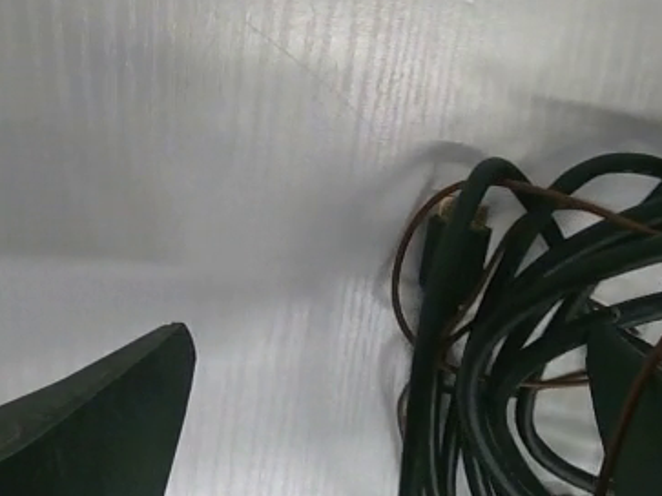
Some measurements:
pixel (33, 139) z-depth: 151 mm
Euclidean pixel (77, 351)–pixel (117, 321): 11 mm
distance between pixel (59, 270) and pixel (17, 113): 34 mm
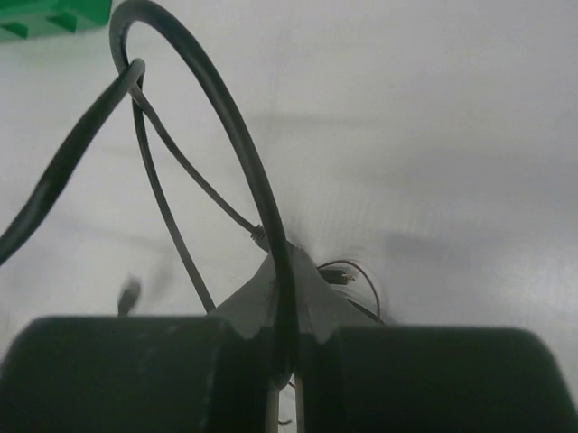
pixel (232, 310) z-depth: 83 mm
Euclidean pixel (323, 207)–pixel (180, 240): 161 mm
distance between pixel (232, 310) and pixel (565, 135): 243 mm
